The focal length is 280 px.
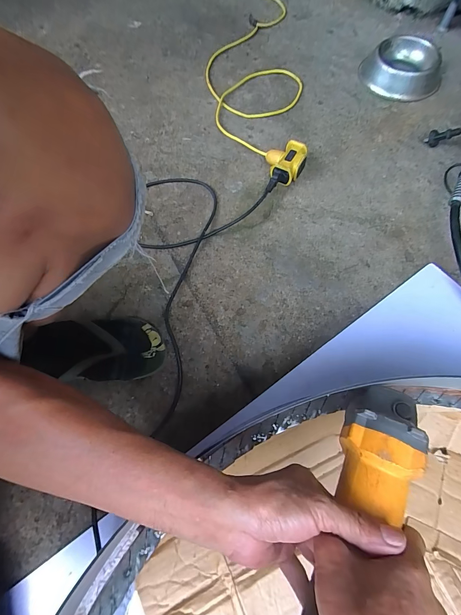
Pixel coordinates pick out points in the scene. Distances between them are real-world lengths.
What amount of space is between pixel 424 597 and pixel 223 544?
0.136m

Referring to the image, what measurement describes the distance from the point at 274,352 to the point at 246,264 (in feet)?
0.582

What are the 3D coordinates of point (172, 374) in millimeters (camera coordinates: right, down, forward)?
(-96, 111, 469)

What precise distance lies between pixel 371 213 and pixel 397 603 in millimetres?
584

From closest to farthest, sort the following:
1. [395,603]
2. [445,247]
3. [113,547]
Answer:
[395,603] → [113,547] → [445,247]

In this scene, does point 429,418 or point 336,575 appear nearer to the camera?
point 336,575

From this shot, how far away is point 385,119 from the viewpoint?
69.5cm

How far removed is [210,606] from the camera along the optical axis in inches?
13.60

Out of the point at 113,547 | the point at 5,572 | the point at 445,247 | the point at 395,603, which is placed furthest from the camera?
the point at 445,247

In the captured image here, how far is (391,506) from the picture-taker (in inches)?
9.26

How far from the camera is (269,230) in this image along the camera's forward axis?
574mm

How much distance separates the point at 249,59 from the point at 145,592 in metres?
1.144

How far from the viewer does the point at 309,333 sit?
0.493 metres

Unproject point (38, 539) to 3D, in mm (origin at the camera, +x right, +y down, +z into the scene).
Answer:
(-266, 320, 391)

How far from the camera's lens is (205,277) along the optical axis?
1.760 ft

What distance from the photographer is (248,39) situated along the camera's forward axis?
2.649ft

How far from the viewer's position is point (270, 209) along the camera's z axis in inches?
23.40

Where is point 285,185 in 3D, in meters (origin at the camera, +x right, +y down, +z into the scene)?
(0.116, -0.260, 0.604)

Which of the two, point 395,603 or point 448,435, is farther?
point 448,435

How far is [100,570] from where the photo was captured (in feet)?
1.021

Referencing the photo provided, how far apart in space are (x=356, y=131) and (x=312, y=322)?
50.3cm

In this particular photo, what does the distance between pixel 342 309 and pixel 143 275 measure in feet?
1.223
